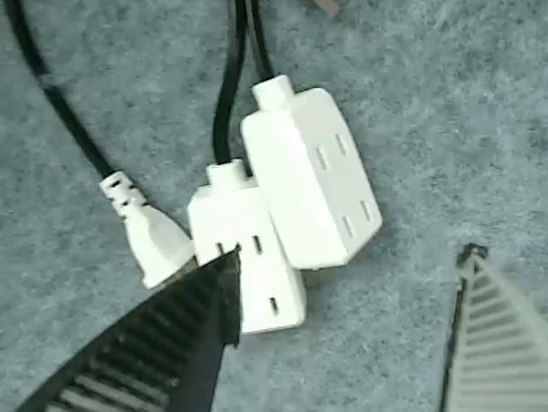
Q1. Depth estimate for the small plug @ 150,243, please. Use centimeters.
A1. 19.2

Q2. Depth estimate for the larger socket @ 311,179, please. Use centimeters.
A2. 16.4

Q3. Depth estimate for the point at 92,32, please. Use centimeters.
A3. 18.5

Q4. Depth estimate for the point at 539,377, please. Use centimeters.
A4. 9.0

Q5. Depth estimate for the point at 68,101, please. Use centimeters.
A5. 19.4

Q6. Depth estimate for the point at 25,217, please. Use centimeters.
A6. 21.3

